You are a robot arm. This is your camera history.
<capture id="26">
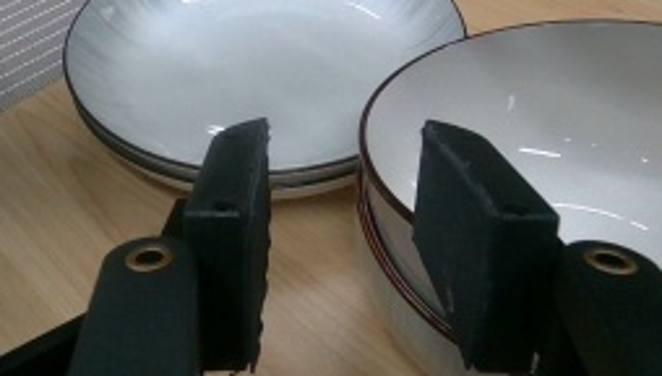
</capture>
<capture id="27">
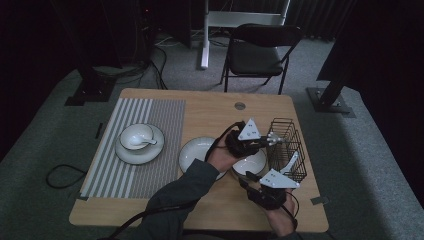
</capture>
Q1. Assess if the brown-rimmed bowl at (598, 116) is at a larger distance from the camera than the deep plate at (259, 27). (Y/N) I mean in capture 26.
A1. N

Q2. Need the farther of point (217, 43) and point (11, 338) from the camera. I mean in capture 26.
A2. Point (217, 43)

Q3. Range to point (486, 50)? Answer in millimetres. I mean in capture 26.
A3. 186 mm

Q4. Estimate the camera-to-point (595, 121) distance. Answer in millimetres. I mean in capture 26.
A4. 180 mm

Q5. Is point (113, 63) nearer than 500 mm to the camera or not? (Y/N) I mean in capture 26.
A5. Y

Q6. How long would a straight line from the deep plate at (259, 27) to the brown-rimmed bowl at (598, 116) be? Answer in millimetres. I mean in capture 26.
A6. 180 mm

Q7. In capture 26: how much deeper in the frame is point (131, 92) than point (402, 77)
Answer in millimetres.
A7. 82 mm

